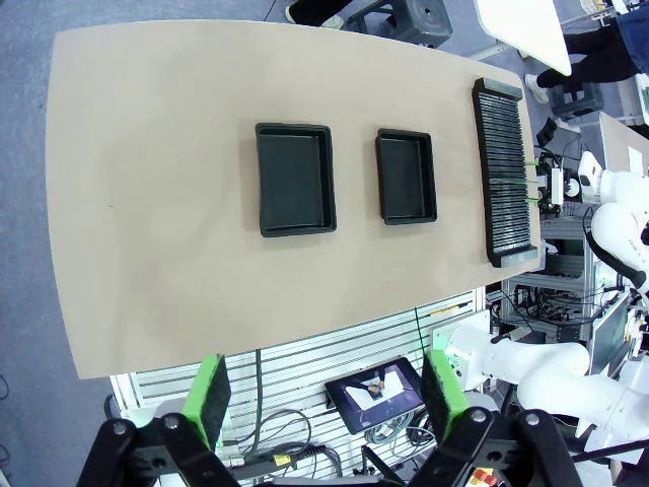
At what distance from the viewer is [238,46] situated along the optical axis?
572 mm

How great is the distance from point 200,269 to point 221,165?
6.85 inches

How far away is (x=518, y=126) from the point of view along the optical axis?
2.903 ft

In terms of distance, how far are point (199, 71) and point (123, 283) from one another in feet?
1.22

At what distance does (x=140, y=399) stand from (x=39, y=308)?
856 mm

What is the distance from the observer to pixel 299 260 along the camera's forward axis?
65.1 centimetres

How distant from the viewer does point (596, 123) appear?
2.66m

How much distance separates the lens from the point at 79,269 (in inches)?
19.10

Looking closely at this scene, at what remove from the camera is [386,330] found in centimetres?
90.9

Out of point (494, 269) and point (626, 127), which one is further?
point (626, 127)

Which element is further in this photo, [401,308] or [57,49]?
[401,308]

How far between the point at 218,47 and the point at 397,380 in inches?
33.21

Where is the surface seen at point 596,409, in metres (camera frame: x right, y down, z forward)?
(0.589, 0.349, 0.578)

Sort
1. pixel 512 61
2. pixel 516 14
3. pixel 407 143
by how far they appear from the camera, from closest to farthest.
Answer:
1. pixel 407 143
2. pixel 516 14
3. pixel 512 61

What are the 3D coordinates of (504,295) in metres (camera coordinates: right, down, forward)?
(1.103, 0.292, 2.052)

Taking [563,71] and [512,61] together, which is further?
[512,61]

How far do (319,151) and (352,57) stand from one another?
8.76 inches

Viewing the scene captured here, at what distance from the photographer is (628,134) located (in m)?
1.47

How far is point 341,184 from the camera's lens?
679 millimetres

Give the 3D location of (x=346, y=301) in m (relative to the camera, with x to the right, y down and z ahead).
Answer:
(0.041, 0.103, 0.699)

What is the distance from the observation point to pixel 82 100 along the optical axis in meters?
0.46

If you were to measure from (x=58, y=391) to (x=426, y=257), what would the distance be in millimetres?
1483

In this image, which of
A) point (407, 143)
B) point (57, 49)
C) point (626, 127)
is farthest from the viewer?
point (626, 127)
